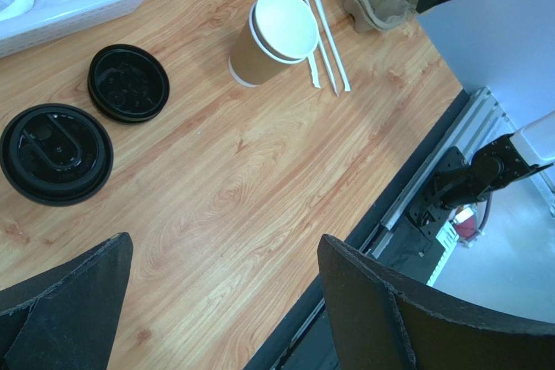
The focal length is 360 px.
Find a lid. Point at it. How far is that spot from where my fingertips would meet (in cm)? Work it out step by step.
Where the fingertips would meet: at (224, 245), depth ≈ 14.9 cm
Lid: at (56, 151), depth ≈ 29.3 cm
Forward = object depth - fingertip depth = 29.3 - 14.9 = 14.4 cm
Right of the fingertips ≈ -13.9 cm
Down from the fingertips ≈ -5.9 cm
Straight-line distance = √(forward² + right² + down²) = √(14.4² + (-13.9)² + (-5.9)²) = 20.9 cm
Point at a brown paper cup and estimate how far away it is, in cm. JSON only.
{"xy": [256, 65], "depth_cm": 44.7}
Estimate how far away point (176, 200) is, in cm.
43.2
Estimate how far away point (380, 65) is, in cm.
63.2
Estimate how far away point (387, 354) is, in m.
0.086
